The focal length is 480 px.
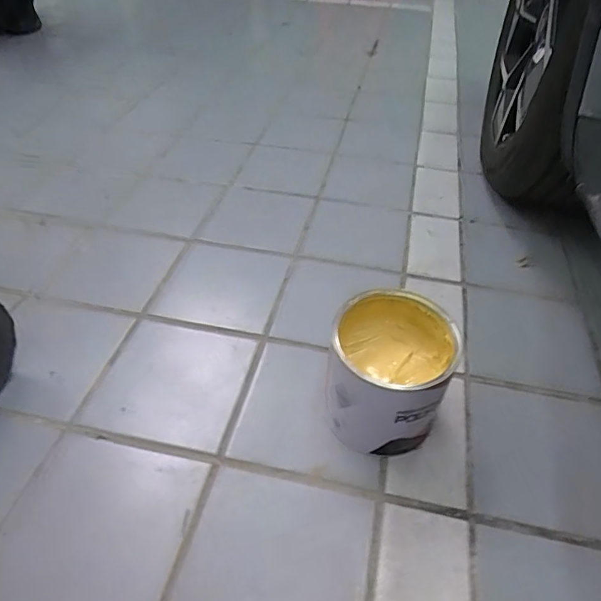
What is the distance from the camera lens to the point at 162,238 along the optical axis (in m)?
0.940

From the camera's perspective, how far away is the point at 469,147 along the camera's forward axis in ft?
4.244

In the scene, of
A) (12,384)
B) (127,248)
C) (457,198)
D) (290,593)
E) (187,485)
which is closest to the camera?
(290,593)

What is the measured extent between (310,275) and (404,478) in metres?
0.429

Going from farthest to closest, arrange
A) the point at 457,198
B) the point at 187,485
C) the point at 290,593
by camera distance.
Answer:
the point at 457,198, the point at 187,485, the point at 290,593

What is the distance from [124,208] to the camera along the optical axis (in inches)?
47.20

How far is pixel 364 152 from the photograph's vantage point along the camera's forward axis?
122.4 centimetres

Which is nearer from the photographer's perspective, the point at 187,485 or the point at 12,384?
the point at 187,485

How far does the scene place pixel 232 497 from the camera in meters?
0.588

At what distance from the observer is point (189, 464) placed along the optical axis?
2.028 feet

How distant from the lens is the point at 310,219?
3.399 feet

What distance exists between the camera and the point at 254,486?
600 millimetres

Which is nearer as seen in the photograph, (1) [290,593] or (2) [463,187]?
(1) [290,593]

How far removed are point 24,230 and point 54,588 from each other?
692 mm

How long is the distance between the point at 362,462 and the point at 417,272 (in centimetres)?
40.8

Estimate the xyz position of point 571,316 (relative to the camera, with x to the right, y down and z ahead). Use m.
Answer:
(0.476, 0.027, 0.830)

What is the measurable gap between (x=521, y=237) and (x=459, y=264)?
0.525ft

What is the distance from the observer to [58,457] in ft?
2.040

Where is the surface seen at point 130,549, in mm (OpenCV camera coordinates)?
(-186, 273, 544)

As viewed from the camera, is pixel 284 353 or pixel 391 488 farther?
pixel 284 353

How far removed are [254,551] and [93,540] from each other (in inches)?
7.10

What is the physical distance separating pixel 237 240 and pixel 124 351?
371 millimetres

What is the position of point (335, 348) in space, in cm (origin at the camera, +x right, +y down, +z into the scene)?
(4.1, 5.6, 56.7)
